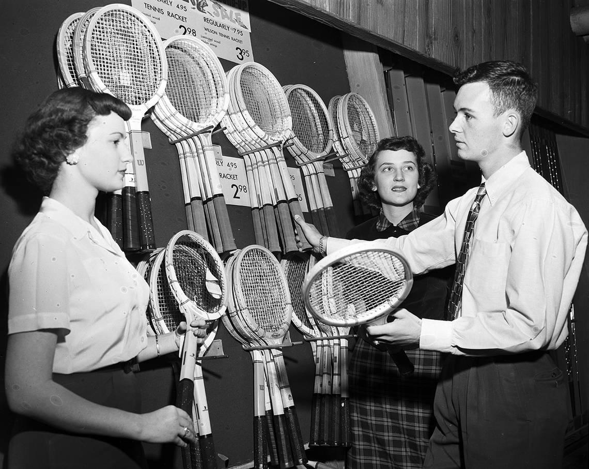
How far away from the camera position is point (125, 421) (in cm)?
154

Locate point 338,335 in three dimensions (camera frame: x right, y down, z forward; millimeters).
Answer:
(219, 503, 3160)

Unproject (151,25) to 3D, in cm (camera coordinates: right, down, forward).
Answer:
(-57, -84, 256)

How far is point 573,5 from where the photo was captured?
5238mm

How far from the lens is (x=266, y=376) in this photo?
281 cm

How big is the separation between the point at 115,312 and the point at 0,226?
741mm

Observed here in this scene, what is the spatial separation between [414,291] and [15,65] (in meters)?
1.94

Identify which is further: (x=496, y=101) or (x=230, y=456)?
(x=230, y=456)

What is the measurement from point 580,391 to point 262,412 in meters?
3.53

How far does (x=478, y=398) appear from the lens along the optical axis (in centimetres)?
204

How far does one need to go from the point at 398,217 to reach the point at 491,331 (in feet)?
4.20

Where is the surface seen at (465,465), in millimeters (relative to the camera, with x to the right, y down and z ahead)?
(554, 750, 2066)

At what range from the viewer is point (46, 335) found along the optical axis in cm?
152

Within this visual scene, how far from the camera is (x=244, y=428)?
113 inches

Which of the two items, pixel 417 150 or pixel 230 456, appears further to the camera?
pixel 417 150

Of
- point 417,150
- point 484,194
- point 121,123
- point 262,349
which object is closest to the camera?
point 121,123

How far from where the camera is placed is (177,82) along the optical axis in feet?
9.09

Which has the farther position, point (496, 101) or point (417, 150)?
point (417, 150)

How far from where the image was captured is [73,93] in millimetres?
1766

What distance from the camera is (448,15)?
361cm

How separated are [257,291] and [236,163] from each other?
26.7 inches

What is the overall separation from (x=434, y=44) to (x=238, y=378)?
6.69ft

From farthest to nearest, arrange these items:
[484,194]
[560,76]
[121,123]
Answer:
[560,76] → [484,194] → [121,123]
